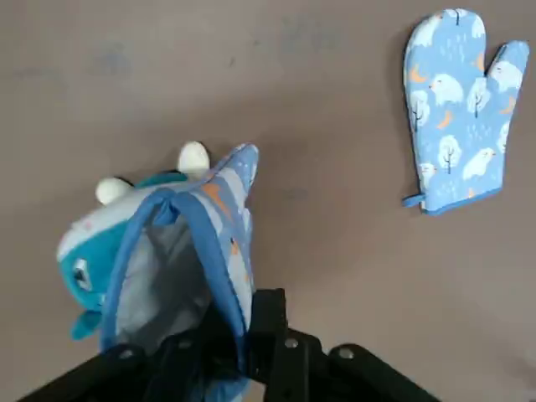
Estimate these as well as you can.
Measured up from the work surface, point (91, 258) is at 0.165 m.
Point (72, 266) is 0.157 m above the work surface.
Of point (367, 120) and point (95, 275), point (367, 120) is lower.
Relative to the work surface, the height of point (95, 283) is 0.174 m.
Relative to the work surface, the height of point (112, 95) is 0.000 m.
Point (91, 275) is 0.171 m above the work surface.
